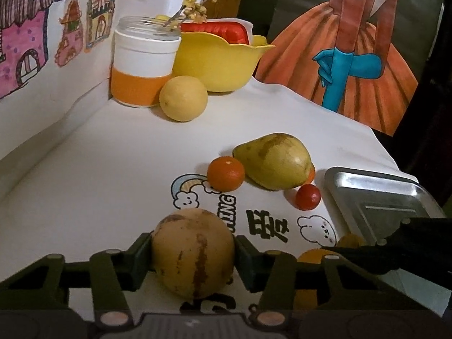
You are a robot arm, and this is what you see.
> Which way should the white-and-orange jar slide to get farther from the centre of the photo, right or left?
left
> If the photo were rotated 90 degrees clockwise, which would be further left: the pale yellow fruit located at column 183, row 98 or the large yellow-green fruit located at column 193, row 242?
the large yellow-green fruit
> If each half of the frame held a separate inventory, which half's inventory, left or right, would be missing the white-and-orange jar?
right
> Would pulling the metal tray located at column 373, row 202 to the right bring it closer to the centre of the photo?
no
